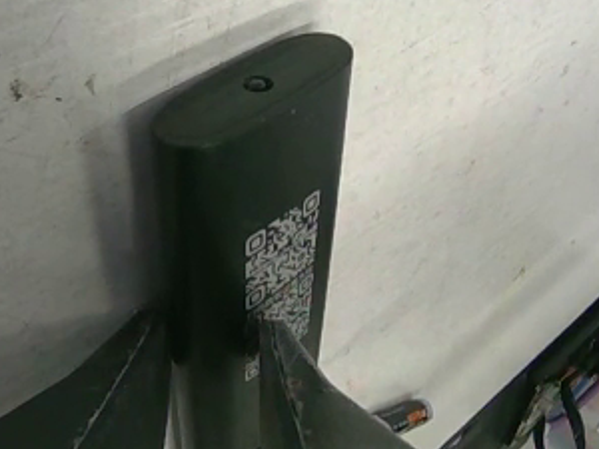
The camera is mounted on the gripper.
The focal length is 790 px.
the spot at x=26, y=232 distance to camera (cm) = 11
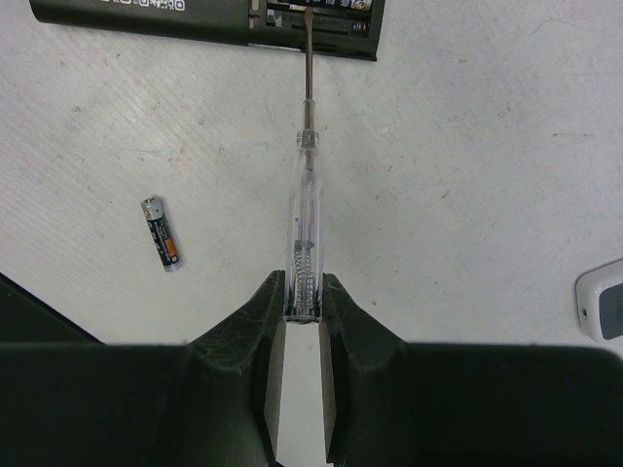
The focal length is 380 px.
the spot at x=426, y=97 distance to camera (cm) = 20
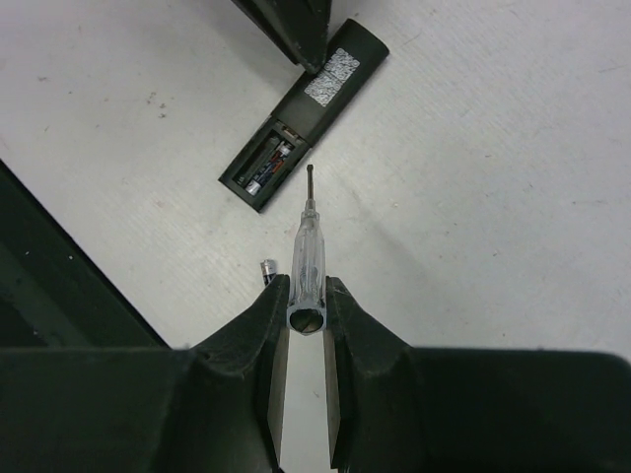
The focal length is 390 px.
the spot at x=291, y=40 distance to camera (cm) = 24
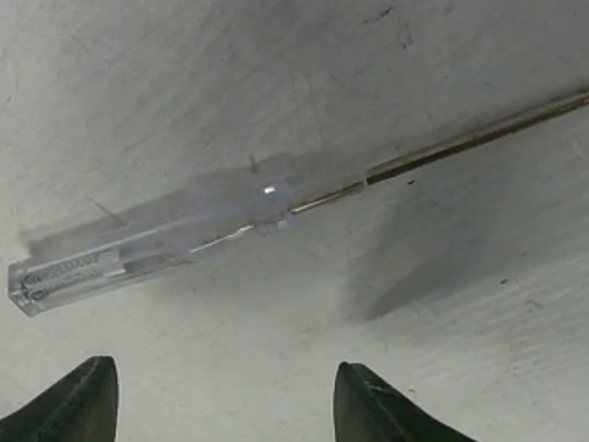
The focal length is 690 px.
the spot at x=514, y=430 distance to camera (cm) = 18
